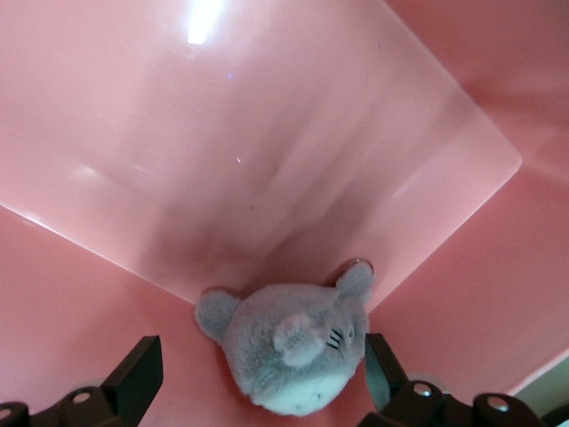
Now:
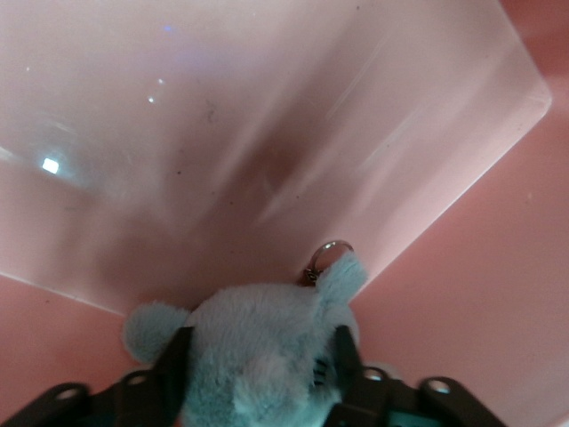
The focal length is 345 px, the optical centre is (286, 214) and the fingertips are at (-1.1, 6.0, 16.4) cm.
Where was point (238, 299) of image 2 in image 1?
[279, 288]
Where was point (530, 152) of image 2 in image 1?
[507, 197]
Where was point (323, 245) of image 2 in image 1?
[348, 261]
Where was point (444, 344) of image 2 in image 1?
[439, 337]
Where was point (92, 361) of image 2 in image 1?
[174, 329]
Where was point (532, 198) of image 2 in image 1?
[507, 231]
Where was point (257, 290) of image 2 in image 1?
[294, 285]
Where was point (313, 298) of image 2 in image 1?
[333, 292]
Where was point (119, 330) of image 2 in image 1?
[192, 310]
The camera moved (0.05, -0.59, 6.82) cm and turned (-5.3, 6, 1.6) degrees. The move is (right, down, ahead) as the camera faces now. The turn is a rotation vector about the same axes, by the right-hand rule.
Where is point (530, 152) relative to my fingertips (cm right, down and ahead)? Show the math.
Match in image 1: (507, 197)
Lens distortion: small
Without the rotation = (507, 197) rotated by (5.3, -6, -1.6) degrees = (460, 161)
Parallax in x = 460 - 530 = -70 px
Pixels from centre = 460 - 286 = 174 px
Depth = (focal length · move right - pixels from centre · move ahead) / parallax = (345 · 0.05 - 174 · 6.82) / (-70) = (17.25 - 1186.68) / (-70) = -1169.43 / (-70) = 16.7 cm
Right of the camera = (x - centre x) · depth / focal length = (530 - 286) · 16.7 / 345 = 11.8 cm
Down from the camera = (y - centre y) · depth / focal length = (152 - 214) · 16.7 / 345 = -3.0 cm
Offset = (right, down, depth) - fingertips = (11.8, -3.0, 16.7) - (-1.1, 6.0, 16.4) = (12.9, -9.0, 0.3) cm
Would closing now pinch that exact spot? no
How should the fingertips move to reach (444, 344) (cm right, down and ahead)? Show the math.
Match in image 1: (439, 337)
Lens distortion: small
Without the rotation = (439, 337) rotated by (5.3, -6, -1.6) degrees = (397, 295)
Parallax in y = 295 - 344 = -49 px
Pixels from centre = 295 - 214 = 81 px
Depth = (focal length · move down - pixels from centre · move ahead) / parallax = (345 · (-0.59) - 81 · 6.82) / (-49) = (-203.55 - 552.42) / (-49) = -755.97 / (-49) = 15.4 cm
Right of the camera = (x - centre x) · depth / focal length = (444 - 286) · 15.4 / 345 = 7.1 cm
Down from the camera = (y - centre y) · depth / focal length = (344 - 214) · 15.4 / 345 = 5.8 cm
Offset = (right, down, depth) - fingertips = (7.1, 5.8, 15.4) - (-1.1, 6.0, 16.4) = (8.2, -0.2, -1.0) cm
Would closing now pinch that exact spot? no
